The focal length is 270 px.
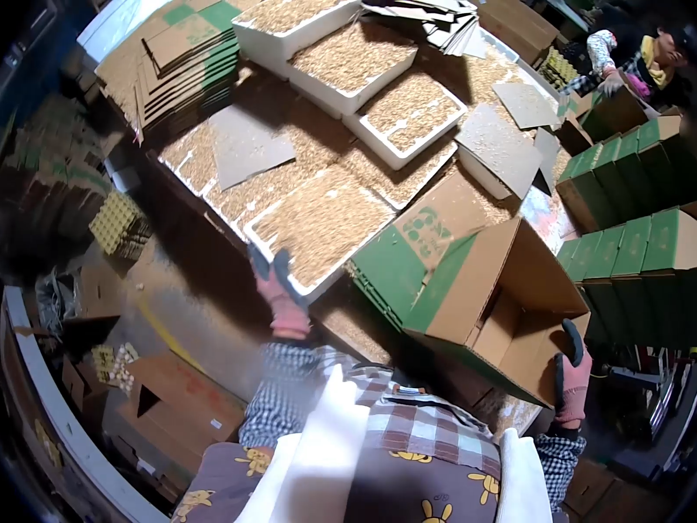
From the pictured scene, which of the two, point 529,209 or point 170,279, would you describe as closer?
point 529,209

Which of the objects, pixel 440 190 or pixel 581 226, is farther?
pixel 581 226

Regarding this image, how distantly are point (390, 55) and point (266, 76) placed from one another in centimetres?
34.8

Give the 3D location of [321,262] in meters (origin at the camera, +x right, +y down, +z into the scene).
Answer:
(-0.045, 0.001, 0.445)

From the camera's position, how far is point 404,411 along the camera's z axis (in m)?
0.25

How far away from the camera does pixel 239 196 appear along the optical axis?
530mm

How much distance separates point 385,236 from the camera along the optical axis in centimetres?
46.0

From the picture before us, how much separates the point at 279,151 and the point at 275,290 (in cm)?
31.6

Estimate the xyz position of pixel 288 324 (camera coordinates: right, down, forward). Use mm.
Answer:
(-93, 97, 394)

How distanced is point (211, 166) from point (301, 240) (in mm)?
312

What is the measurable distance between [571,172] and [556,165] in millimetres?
62

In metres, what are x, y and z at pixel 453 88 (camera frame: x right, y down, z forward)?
(0.282, -0.474, 0.576)

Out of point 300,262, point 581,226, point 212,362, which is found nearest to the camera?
point 300,262

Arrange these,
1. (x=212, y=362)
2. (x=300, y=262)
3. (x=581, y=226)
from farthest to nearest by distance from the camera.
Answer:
1. (x=212, y=362)
2. (x=581, y=226)
3. (x=300, y=262)

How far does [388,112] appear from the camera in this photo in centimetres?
48.7

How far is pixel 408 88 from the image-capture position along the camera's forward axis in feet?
1.62

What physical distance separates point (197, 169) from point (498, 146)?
2.416 ft

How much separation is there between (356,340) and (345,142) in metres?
0.44

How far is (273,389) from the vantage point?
359 mm

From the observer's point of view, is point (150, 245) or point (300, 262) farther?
point (150, 245)

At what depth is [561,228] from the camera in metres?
0.64

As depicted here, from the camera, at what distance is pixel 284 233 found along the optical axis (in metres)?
0.46

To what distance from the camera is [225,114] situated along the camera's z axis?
1.800 feet
